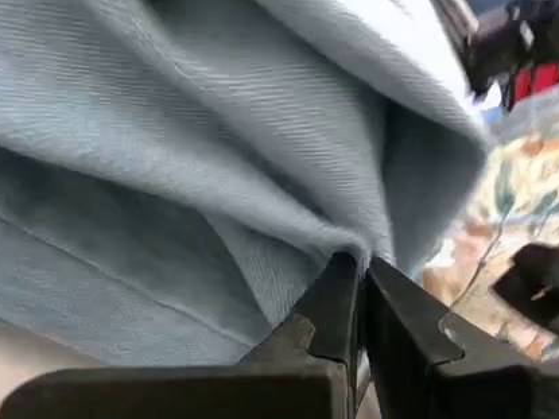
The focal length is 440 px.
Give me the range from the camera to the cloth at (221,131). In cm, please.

About 10.8 centimeters

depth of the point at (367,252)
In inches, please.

About 4.2 inches

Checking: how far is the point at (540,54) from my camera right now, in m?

About 0.547 meters

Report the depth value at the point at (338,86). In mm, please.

About 104 millimeters

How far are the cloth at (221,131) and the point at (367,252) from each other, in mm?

About 46 millimeters

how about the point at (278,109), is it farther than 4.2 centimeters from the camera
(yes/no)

Yes

